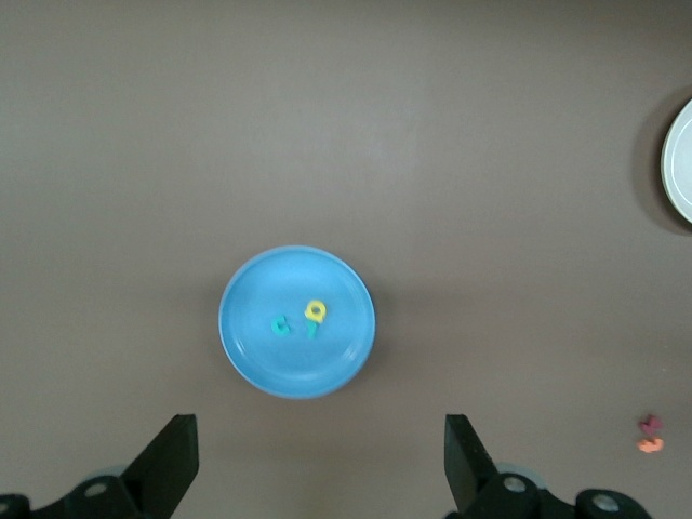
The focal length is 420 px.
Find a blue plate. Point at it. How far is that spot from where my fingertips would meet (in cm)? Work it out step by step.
Where the fingertips would meet: pixel (323, 422), depth ≈ 16.4 cm
Blue plate: pixel (294, 356), depth ≈ 56.0 cm
Ahead = object depth - fingertip depth = 56.0 - 16.4 = 39.6 cm
Right of the fingertips ≈ -6.3 cm
Down from the fingertips ≈ 6.1 cm
Straight-line distance = √(ahead² + right² + down²) = √(39.6² + (-6.3)² + 6.1²) = 40.6 cm
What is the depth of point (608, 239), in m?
0.553
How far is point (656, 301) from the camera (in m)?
0.566
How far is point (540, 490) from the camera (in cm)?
10.2
